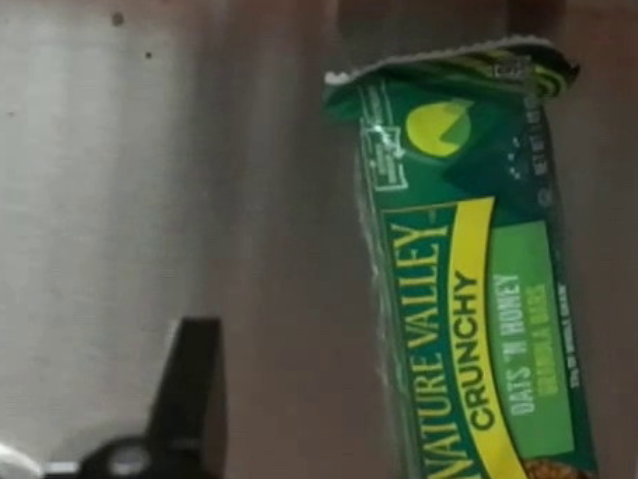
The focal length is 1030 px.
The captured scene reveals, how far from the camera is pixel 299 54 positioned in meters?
0.245

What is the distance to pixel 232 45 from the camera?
0.803 ft

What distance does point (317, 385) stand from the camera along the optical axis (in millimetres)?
255

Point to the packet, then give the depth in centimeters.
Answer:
(485,318), 23.8 centimeters

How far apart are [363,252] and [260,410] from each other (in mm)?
47

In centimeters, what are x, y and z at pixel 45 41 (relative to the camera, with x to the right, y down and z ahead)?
(-6.5, -4.7, 24.6)

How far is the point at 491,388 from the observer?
0.784ft

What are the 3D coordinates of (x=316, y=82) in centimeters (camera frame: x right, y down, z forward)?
(-0.1, -3.7, 24.5)

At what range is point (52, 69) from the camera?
0.808 feet

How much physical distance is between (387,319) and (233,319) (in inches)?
1.50

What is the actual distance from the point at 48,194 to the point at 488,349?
11.2cm

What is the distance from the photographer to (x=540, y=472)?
0.788 ft

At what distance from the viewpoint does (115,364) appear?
0.255m

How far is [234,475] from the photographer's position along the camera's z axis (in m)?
0.258
